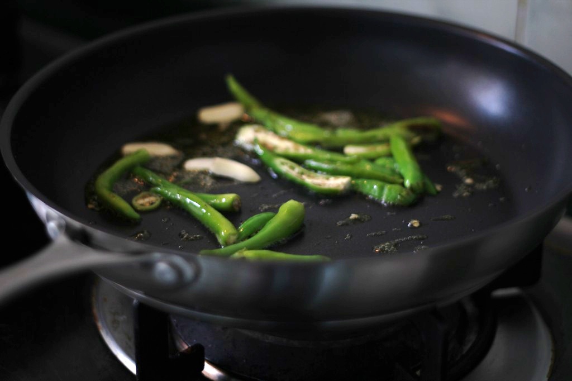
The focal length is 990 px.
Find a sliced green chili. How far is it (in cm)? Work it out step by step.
Pixel: (285, 145)
Edges: (237, 134), (357, 160)
Size in the image = √((357 − 237)² + (160 − 134)²) = 123 px
Actual size ≈ 6.2 cm
Distance = focal length × actual size / size in the image = 990 × 6.2 / 123 = 49.9 cm
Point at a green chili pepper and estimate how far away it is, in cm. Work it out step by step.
Pixel: (323, 133)
Edges: (233, 95), (437, 132)
Size in the image = √((437 − 233)² + (132 − 95)²) = 207 px
Actual size ≈ 10.6 cm
Distance = focal length × actual size / size in the image = 990 × 10.6 / 207 = 50.7 cm
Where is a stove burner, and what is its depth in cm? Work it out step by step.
Pixel: (353, 346)
Edges: (103, 336), (549, 349)
Size in the image = √((549 − 103)² + (349 − 336)²) = 446 px
Actual size ≈ 18.9 cm
Distance = focal length × actual size / size in the image = 990 × 18.9 / 446 = 42.0 cm
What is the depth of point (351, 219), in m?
0.449
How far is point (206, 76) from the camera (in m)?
0.546
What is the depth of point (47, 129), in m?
0.472
